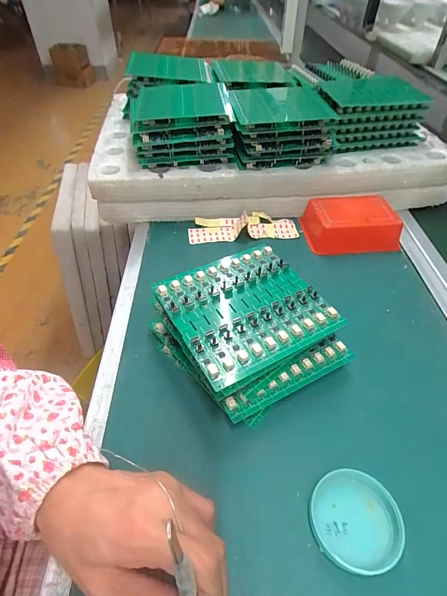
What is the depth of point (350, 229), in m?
0.47
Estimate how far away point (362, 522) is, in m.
0.25
